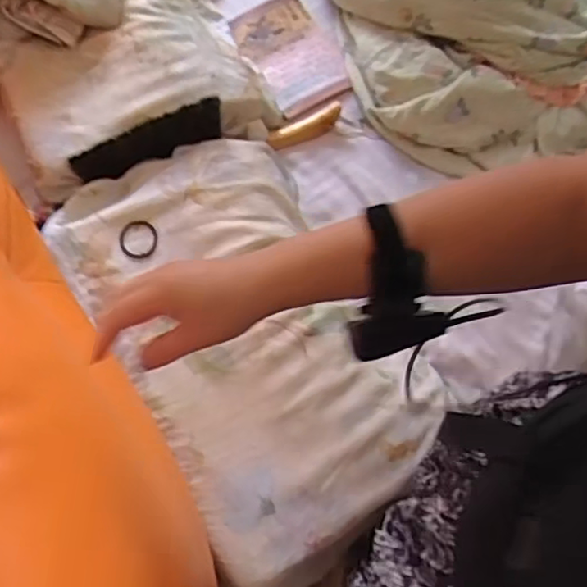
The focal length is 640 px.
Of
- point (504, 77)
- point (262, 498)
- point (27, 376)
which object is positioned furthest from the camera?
point (504, 77)

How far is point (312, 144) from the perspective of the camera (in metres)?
1.012

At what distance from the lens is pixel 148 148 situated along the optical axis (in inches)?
36.13

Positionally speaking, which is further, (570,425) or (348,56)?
(348,56)

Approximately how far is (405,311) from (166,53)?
68.1 cm

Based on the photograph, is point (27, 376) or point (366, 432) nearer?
point (27, 376)

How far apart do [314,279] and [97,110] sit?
63.9 centimetres

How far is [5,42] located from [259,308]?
763mm

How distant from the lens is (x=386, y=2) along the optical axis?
0.999 meters

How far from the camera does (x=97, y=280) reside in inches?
32.89

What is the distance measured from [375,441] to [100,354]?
41.7cm

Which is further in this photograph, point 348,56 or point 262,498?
point 348,56

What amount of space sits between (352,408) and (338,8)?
714mm

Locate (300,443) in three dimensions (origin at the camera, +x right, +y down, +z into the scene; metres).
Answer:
(0.008, 0.180, 0.763)

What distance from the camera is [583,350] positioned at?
92.5 cm

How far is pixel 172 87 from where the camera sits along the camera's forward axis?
925 millimetres

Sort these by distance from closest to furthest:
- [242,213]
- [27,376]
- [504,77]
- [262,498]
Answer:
[27,376] < [262,498] < [242,213] < [504,77]

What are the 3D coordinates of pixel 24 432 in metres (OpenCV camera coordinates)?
(-0.186, 0.096, 0.432)

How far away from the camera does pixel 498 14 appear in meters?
0.970

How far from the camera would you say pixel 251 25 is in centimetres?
107.9

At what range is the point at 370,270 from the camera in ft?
1.401

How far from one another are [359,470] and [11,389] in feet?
1.446

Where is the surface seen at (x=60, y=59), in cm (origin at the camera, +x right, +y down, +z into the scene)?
(-34.9, -35.0, 95.8)
